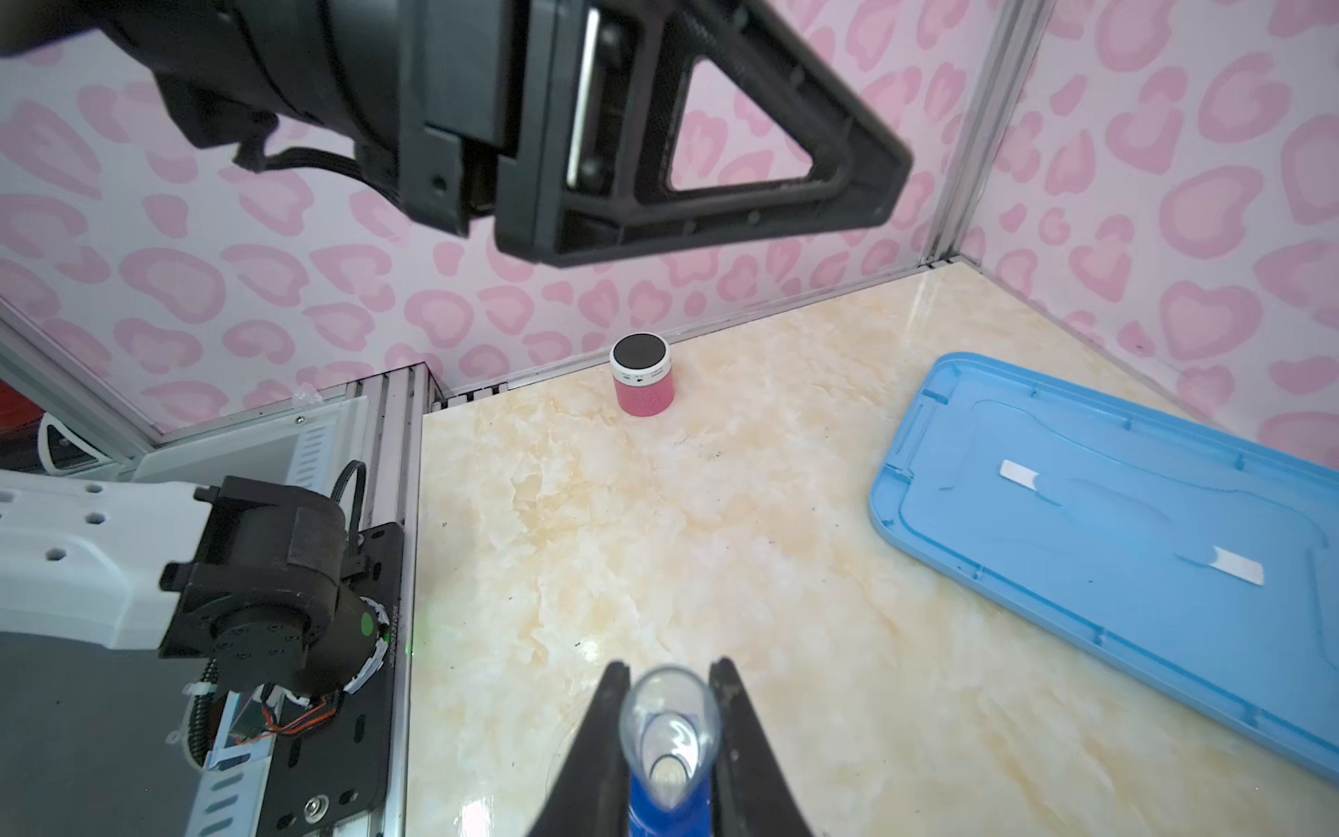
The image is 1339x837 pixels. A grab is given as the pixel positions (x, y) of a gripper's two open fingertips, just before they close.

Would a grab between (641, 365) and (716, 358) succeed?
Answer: No

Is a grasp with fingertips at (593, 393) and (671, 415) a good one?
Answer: No

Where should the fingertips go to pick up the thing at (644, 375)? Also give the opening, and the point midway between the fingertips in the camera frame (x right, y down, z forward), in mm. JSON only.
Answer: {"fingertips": [[605, 382], [681, 370]], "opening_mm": 79, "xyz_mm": [-23, -41, 484]}

